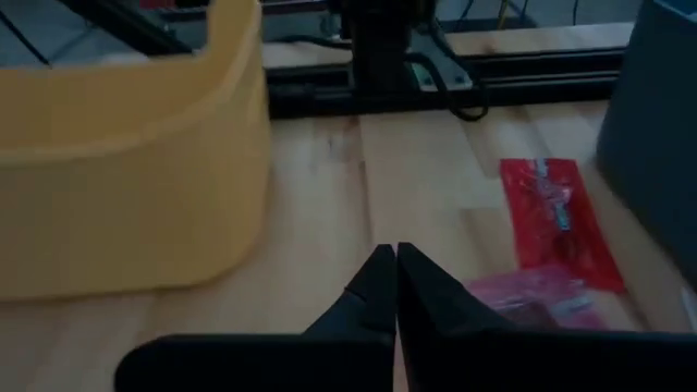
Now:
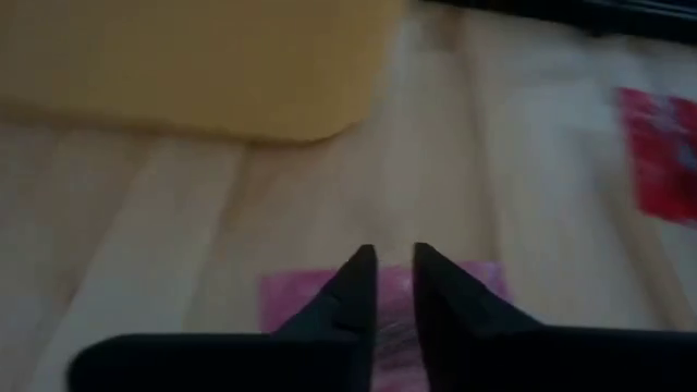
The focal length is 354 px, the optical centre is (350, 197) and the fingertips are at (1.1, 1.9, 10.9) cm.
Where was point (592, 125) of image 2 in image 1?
[476, 202]
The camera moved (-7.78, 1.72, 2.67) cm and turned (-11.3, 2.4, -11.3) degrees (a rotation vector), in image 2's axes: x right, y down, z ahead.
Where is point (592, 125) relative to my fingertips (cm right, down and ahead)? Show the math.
Same point in image 1: (476, 202)
Lens distortion: small
With the camera's turn undone = (476, 202) rotated by (11.3, -2.4, 11.3) degrees = (464, 156)
Disparity in x = 464 - 592 = -128 px
Pixels from centre = 464 - 350 = 114 px
Depth = (focal length * move right - pixels from centre * move ahead) / disparity = (354 * (-7.78) - 114 * 2.67) / (-128) = (-2754.12 - 304.38) / (-128) = -3058.5 / (-128) = 23.9 cm
Right of the camera: about 16.6 cm
Down from the camera: about -4.9 cm
Offset = (right, down, depth) - fingertips = (16.6, -4.9, 23.9) - (1.1, 1.9, 10.9) = (15.5, -6.8, 13.0) cm
Would the fingertips close on that exact spot? no
